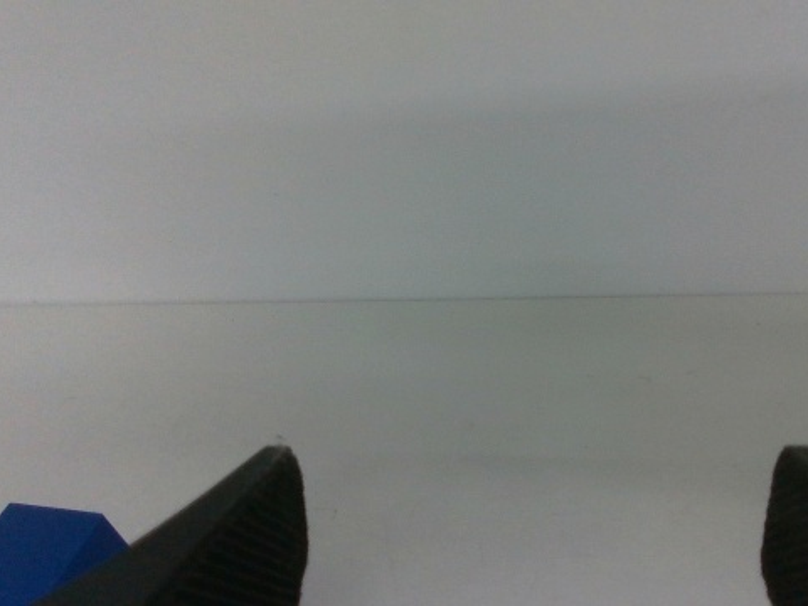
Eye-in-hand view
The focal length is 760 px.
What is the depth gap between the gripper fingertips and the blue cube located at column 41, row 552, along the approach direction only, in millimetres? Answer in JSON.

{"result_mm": 161}

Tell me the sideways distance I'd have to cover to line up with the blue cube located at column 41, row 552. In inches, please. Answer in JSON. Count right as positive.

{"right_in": -7.7}

